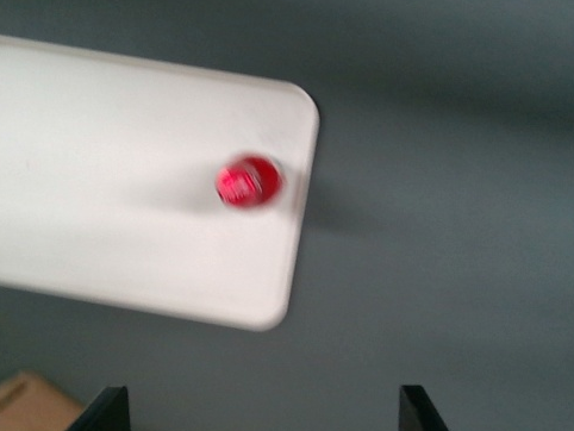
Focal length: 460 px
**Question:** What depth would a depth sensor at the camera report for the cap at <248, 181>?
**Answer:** 0.367 m

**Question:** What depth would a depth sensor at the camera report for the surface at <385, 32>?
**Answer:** 0.489 m

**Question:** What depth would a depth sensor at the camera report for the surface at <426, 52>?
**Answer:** 0.491 m

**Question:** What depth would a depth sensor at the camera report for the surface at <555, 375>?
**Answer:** 0.525 m

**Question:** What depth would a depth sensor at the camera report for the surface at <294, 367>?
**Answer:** 0.531 m

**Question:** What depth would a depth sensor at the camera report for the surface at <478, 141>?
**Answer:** 0.499 m

